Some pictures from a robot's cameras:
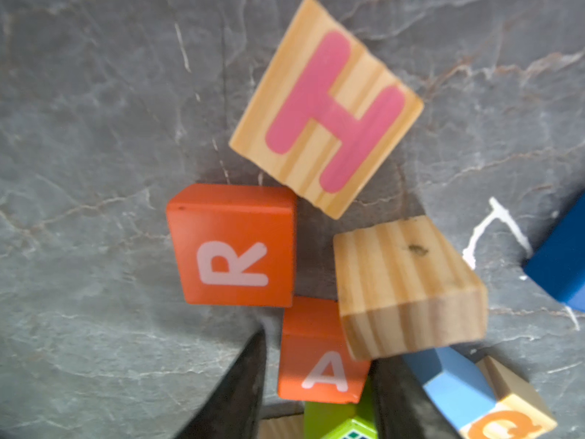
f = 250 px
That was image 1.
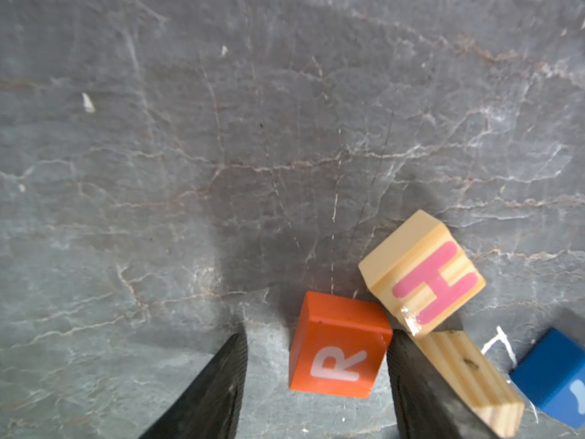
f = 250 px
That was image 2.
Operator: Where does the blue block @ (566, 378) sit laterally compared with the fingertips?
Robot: Right 10.1 centimetres.
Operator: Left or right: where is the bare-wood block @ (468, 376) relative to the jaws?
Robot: Right.
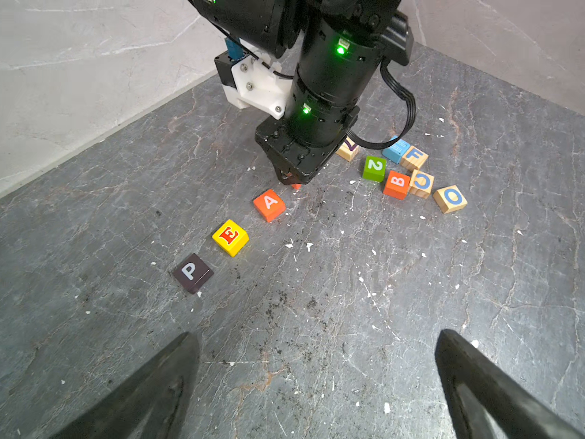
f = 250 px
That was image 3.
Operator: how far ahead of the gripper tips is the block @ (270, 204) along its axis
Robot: 22.1 centimetres.
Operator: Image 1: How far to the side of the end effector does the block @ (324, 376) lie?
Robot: Right 0.2 centimetres.
